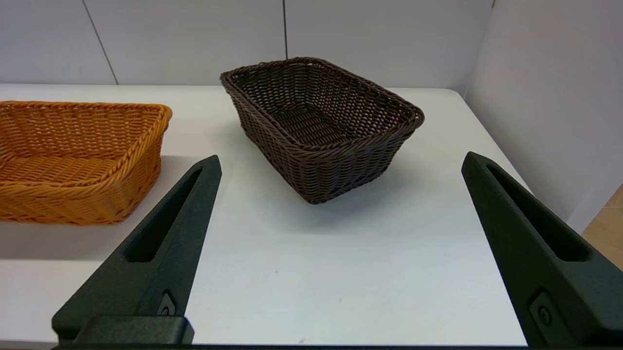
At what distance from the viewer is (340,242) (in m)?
0.335

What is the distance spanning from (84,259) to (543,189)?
57.2cm

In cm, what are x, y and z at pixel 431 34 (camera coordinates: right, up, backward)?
(22.8, 27.7, -60.2)

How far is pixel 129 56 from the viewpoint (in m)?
0.656

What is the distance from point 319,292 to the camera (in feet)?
0.948

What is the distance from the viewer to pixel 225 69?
0.665 m

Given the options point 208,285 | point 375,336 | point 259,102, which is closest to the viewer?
point 375,336

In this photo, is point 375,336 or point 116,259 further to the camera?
point 375,336

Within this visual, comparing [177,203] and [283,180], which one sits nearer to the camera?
[177,203]

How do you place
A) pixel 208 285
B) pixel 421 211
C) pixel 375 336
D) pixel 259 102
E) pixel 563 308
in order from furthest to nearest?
1. pixel 259 102
2. pixel 421 211
3. pixel 208 285
4. pixel 375 336
5. pixel 563 308

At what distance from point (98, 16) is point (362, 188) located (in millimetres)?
617

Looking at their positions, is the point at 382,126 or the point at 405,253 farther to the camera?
the point at 382,126

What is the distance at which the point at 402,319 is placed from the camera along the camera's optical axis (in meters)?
0.268

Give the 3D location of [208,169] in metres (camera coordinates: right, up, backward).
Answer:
(-0.036, 0.003, -0.108)

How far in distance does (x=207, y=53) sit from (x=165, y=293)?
66.2 cm

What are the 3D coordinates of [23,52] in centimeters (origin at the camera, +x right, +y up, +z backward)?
(-61.5, 26.7, -66.5)

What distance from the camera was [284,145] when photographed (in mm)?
336

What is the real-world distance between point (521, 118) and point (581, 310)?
0.511 meters

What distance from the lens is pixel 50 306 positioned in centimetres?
28.3

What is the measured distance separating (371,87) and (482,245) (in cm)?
26.0

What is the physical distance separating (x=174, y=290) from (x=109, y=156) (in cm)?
46.8

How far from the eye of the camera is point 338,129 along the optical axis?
1.708 ft

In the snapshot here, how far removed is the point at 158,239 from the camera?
3.37 inches
